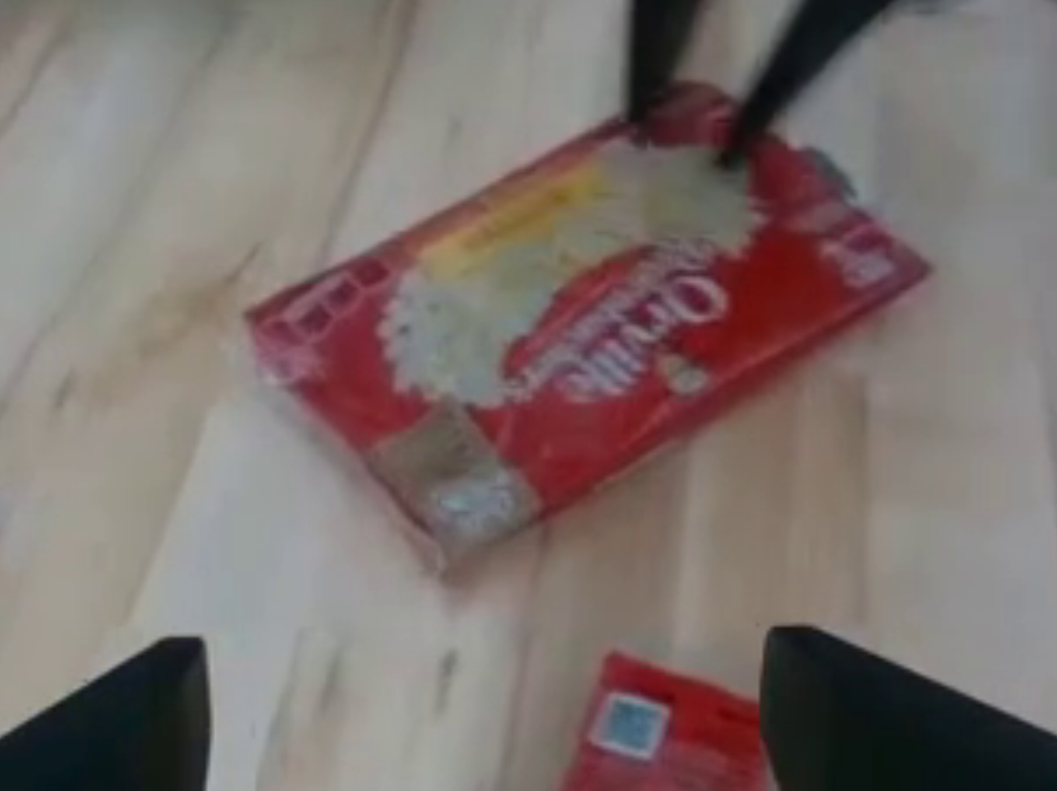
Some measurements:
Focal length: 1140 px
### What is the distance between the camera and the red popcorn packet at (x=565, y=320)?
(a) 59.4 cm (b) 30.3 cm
(b) 30.3 cm

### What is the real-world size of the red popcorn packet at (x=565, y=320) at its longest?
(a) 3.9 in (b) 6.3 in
(b) 6.3 in

